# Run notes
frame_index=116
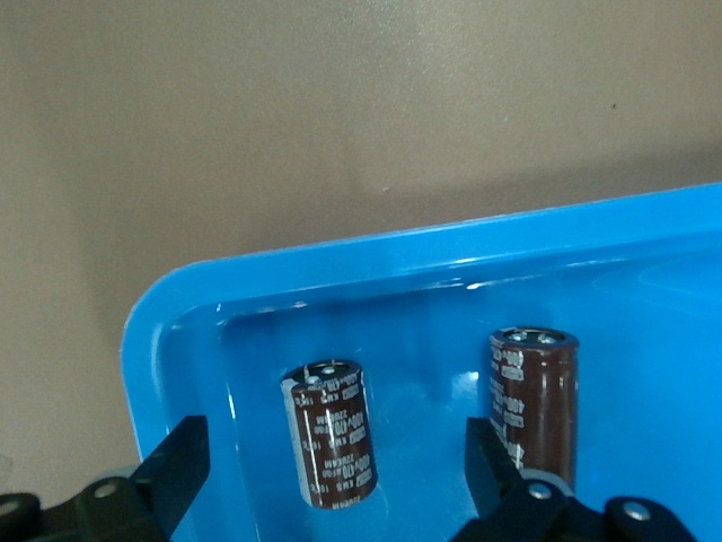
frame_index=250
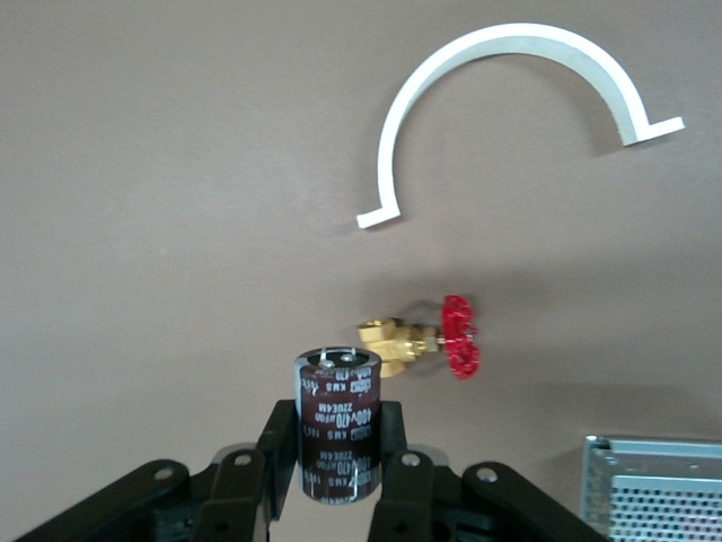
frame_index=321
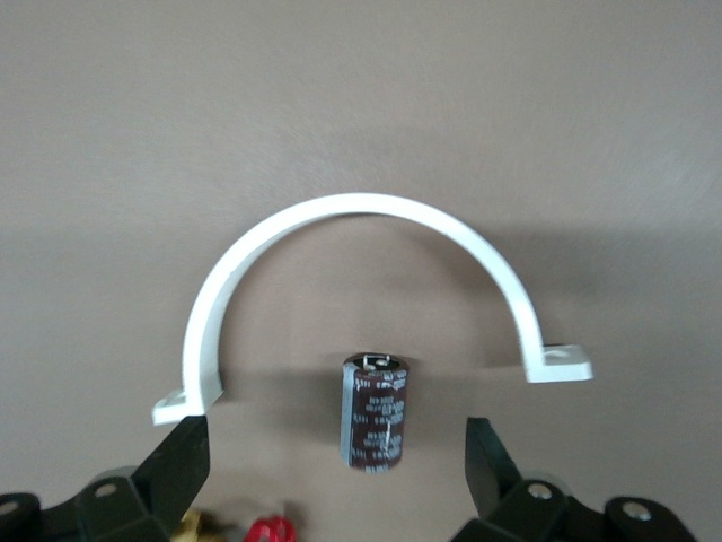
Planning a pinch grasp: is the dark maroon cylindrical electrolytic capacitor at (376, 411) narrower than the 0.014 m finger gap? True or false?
false
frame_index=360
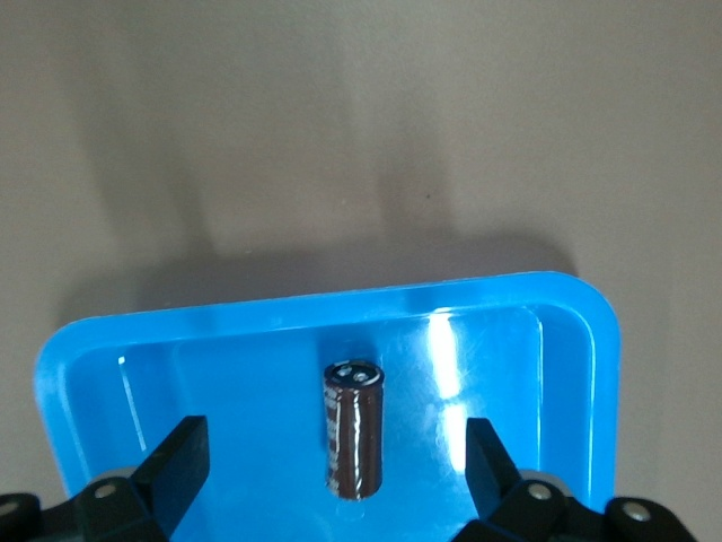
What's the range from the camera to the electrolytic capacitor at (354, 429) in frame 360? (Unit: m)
0.201 m, roughly.
